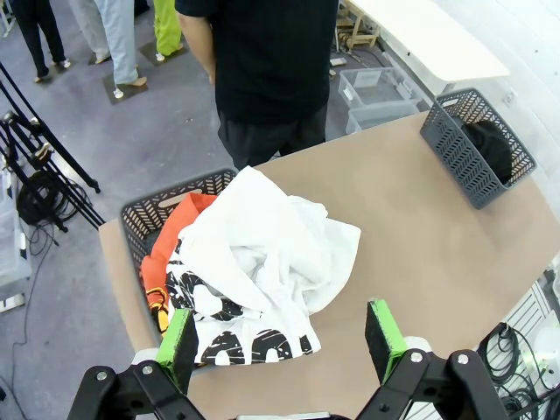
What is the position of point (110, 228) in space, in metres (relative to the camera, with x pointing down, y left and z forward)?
(0.038, 0.353, 0.606)

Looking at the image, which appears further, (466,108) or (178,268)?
(466,108)

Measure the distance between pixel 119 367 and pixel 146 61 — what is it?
2.105 metres

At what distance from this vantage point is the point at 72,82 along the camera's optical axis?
197.8cm

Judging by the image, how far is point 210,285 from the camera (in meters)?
0.375

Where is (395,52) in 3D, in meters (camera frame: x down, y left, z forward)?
(-1.356, -1.004, 2.341)

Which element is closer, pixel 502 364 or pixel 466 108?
pixel 502 364

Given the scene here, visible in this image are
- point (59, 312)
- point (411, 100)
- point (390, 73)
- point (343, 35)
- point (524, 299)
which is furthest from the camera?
point (343, 35)

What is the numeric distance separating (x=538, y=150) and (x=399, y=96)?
1110 mm

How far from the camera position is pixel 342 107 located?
2015mm

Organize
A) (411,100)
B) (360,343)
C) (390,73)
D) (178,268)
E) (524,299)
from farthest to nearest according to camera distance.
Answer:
(390,73), (411,100), (524,299), (360,343), (178,268)

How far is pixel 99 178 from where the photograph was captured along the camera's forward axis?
1.626 meters

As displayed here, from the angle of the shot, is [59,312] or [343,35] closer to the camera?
[59,312]

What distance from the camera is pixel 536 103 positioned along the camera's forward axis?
4.497ft

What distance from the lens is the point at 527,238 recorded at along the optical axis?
69.2 cm

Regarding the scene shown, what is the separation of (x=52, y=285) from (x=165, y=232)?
134.5cm

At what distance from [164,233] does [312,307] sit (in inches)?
11.03

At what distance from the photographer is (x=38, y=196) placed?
1.198 meters

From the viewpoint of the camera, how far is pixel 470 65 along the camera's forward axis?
1050mm

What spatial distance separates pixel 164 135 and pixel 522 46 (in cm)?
228.2

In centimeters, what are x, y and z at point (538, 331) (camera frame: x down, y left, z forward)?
(38.8, -84.0, 70.9)

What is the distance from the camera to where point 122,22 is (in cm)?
143.4

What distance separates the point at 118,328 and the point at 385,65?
2646 millimetres
